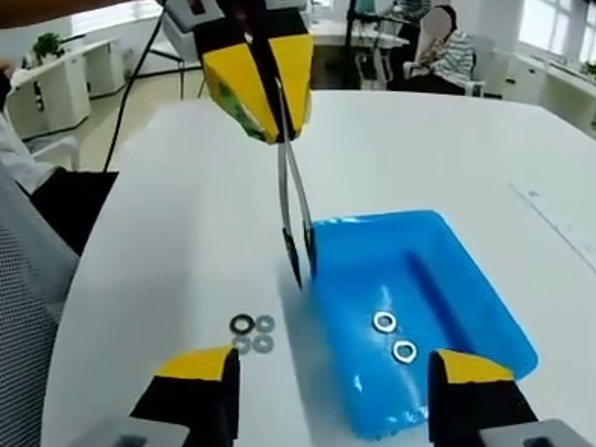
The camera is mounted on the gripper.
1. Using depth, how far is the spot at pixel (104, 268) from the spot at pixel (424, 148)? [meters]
0.487 m
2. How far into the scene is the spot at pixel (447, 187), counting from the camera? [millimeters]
396 mm
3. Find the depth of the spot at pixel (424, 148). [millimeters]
490 mm
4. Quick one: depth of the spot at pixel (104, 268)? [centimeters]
28.0 cm
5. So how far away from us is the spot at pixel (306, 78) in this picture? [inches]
5.0 in
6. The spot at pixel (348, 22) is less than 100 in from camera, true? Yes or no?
yes
